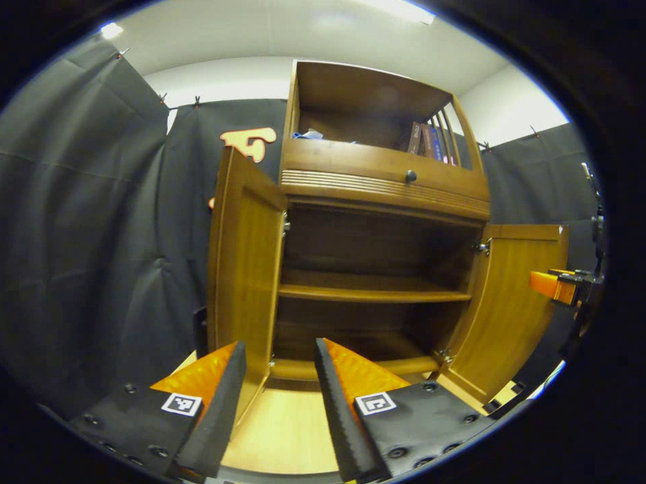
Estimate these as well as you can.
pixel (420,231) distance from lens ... 0.883 meters.
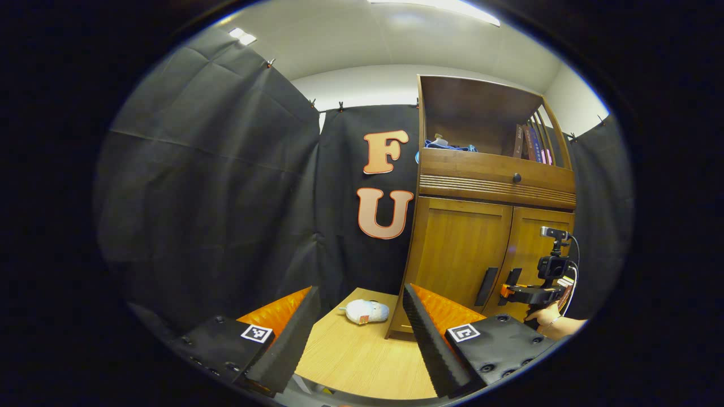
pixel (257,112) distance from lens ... 0.633 meters.
